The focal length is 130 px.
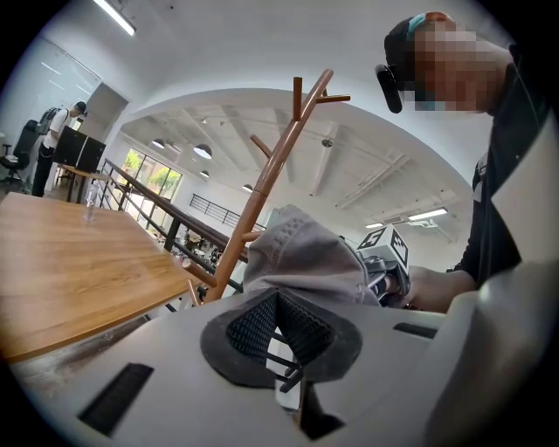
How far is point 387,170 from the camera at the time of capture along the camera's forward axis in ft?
7.131

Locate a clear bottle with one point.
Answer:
(90, 201)

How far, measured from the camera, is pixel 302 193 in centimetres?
538.4

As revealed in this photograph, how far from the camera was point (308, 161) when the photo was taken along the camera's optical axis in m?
3.670

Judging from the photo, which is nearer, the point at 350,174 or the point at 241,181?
the point at 350,174

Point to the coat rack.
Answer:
(261, 187)

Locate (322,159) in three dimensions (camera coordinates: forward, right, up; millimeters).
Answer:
(3129, 1200, 1703)

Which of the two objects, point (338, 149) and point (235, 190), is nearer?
point (338, 149)

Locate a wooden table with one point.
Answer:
[60, 263]

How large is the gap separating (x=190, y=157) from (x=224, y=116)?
316.7cm

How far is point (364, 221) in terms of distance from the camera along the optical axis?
16.314 feet

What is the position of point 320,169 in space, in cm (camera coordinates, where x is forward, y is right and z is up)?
(359.8, 127.4, 160.9)

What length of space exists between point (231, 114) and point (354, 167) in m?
3.376

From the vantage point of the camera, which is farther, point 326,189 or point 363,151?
point 326,189

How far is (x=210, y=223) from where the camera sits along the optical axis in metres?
6.032

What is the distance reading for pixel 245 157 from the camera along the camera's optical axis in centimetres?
473.6

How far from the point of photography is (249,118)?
278.1 cm

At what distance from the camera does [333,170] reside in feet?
11.283

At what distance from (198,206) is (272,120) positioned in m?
5.266

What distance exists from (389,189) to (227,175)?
6.121m
